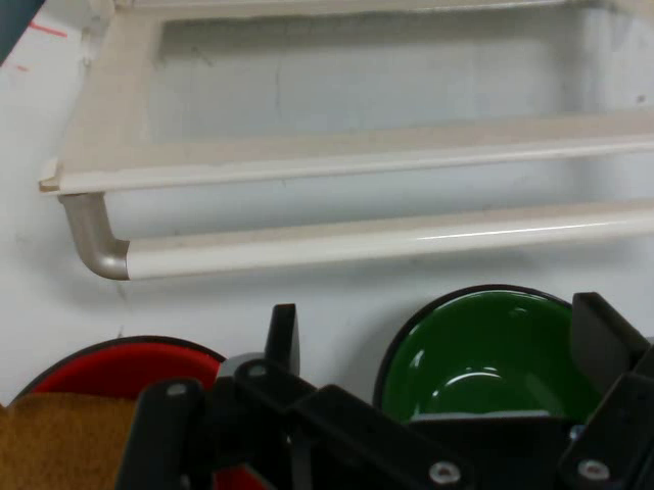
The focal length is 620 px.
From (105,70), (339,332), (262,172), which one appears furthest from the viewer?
(339,332)

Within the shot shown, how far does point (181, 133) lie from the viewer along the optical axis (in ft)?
1.587

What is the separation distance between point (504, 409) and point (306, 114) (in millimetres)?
268

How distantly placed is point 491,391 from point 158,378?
0.201 meters

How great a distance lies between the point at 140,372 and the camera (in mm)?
345

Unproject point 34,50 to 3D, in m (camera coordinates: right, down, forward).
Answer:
(-0.238, -0.158, 0.506)

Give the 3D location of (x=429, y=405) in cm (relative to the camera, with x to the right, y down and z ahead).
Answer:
(6.3, 10.0, 38.4)

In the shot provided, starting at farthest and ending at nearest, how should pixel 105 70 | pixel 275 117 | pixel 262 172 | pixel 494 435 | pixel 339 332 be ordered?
pixel 275 117 > pixel 339 332 > pixel 105 70 > pixel 262 172 > pixel 494 435

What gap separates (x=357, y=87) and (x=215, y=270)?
26.6 cm

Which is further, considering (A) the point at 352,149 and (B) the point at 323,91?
(B) the point at 323,91

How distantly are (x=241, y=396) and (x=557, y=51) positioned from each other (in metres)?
0.504

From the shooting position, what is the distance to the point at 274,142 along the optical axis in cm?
29.2

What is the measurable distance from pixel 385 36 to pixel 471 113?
103 millimetres

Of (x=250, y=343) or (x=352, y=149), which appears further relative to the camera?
(x=250, y=343)

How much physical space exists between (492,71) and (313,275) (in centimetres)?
24.2

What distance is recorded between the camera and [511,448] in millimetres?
108

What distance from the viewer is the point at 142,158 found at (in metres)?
0.283

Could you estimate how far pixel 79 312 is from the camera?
1.368 ft

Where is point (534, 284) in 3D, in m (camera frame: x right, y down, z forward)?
(0.149, 0.029, 0.446)

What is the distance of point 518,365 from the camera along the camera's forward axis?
38.6 centimetres

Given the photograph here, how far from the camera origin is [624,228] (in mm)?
311

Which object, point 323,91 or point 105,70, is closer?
point 105,70

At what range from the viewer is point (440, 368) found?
383 mm
